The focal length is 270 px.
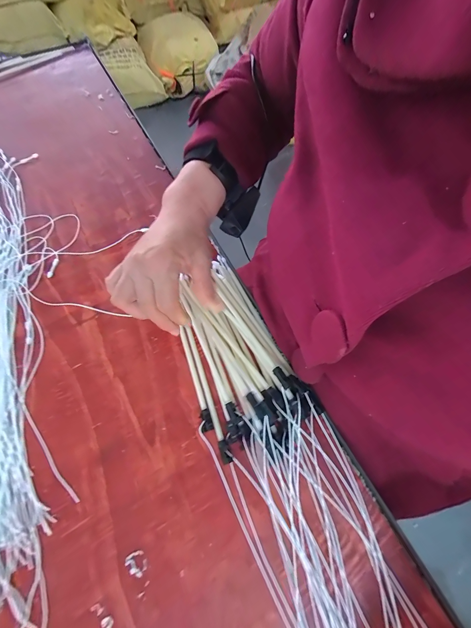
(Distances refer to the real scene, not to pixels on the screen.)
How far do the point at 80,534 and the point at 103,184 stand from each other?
470mm

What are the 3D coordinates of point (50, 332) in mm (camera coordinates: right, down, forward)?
(-237, 23, 340)

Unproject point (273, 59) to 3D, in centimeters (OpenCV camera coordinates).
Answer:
(3.7, -25.0, 26.1)

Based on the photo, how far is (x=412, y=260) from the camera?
0.132 meters

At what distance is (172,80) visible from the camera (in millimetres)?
1558

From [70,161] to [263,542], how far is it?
599mm

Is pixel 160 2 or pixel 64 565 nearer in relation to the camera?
pixel 64 565

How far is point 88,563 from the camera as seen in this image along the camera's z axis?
0.823 ft

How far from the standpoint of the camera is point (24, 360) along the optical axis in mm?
325

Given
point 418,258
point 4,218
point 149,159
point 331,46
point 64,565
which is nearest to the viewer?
point 418,258

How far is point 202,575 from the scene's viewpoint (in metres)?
0.245

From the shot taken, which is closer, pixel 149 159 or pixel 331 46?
pixel 331 46

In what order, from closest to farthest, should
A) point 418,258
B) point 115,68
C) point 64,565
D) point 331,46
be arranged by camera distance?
point 418,258 → point 331,46 → point 64,565 → point 115,68

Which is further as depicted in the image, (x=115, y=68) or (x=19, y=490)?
(x=115, y=68)

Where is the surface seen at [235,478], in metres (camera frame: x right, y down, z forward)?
(0.000, 0.170, 0.274)

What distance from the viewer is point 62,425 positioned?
0.979ft

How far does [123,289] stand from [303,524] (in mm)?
288

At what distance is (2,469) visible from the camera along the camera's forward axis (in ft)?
0.906

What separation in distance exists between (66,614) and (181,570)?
104 millimetres

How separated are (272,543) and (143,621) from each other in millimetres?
128

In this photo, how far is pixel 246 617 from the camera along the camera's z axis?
0.769 feet

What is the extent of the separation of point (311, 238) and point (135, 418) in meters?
0.262

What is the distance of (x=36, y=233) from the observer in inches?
15.93
